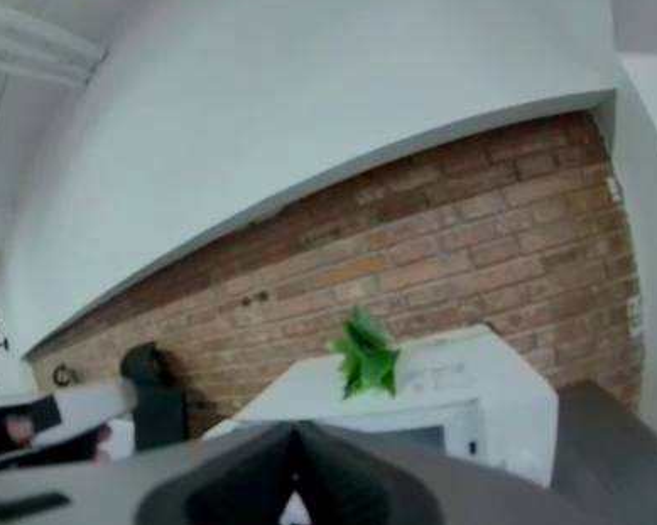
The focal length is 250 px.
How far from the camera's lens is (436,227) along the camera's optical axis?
2.003 ft

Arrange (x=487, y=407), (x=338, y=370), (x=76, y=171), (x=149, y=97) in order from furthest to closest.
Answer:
(x=76, y=171) > (x=149, y=97) > (x=338, y=370) > (x=487, y=407)

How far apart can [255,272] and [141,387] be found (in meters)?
0.78

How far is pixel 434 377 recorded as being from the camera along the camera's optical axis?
31.4 cm

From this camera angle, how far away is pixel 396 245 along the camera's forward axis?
63.7 cm

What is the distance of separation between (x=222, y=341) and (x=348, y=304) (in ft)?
1.52

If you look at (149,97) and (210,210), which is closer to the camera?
(210,210)

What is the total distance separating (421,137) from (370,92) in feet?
0.49

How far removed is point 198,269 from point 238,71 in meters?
0.64

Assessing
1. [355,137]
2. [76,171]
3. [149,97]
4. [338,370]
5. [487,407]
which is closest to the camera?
[487,407]

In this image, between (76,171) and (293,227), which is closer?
(293,227)

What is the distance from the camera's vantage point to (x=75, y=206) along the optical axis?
95.0 cm

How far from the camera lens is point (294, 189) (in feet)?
1.98

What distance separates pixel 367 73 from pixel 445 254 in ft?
1.49

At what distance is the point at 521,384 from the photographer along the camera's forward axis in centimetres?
23.0

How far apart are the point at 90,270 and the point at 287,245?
3.266ft

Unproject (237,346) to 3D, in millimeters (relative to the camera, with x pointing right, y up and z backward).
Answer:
(-299, -277, -771)

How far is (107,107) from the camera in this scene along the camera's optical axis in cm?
88.0

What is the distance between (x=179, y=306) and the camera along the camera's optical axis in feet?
2.79

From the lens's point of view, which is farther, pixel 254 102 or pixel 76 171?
pixel 76 171

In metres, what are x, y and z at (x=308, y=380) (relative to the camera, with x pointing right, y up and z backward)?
(-0.033, -0.213, -0.427)

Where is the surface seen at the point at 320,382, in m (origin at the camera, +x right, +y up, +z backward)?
(-0.011, -0.204, -0.405)

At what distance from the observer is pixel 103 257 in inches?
33.09
